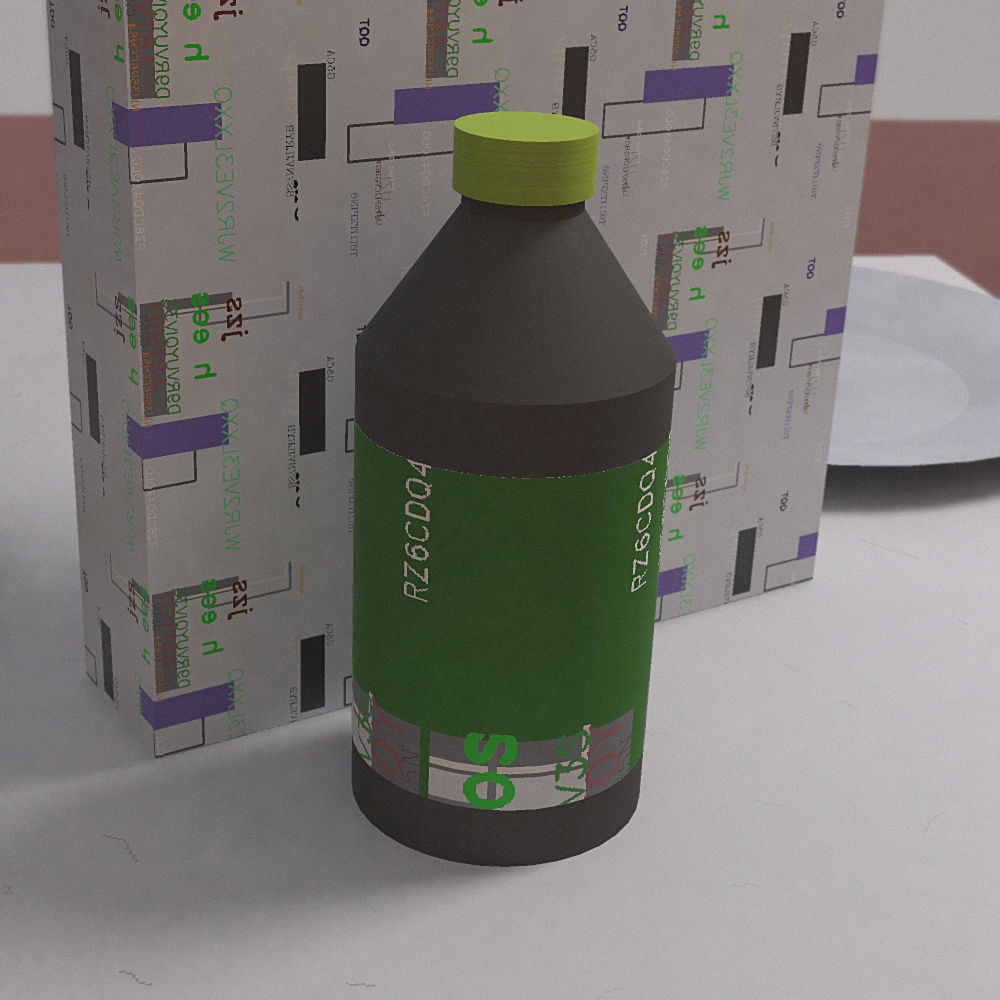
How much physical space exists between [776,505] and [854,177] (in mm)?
97

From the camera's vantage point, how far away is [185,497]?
40.5 cm

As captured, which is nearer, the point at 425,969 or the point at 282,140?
the point at 425,969

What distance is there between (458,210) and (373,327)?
0.031 m

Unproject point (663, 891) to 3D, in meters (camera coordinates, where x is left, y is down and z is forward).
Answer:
(-0.036, 0.086, 0.388)

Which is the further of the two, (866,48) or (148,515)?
(866,48)

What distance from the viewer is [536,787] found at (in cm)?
38.6

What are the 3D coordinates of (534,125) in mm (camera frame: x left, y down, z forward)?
(-7, -77, 363)

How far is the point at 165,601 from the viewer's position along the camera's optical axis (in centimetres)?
41.2

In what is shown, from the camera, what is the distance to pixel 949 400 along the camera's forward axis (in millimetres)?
678

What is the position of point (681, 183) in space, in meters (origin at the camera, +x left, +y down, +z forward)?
(-0.047, -0.081, 0.451)

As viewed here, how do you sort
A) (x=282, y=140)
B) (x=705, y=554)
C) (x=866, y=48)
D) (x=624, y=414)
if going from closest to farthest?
(x=624, y=414)
(x=282, y=140)
(x=866, y=48)
(x=705, y=554)

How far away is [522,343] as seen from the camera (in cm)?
35.2

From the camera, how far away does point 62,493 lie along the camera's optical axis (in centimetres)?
57.2

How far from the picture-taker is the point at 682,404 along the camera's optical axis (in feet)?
1.572

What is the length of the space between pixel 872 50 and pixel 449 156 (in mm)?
133

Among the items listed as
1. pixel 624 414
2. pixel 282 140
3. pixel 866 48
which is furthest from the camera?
pixel 866 48

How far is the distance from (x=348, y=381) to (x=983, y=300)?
1.392 ft

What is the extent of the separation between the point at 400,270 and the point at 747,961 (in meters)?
0.175

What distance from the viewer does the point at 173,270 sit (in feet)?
1.256

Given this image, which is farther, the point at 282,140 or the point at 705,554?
the point at 705,554

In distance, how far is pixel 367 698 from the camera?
39.6 cm

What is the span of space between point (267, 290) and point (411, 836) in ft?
0.419
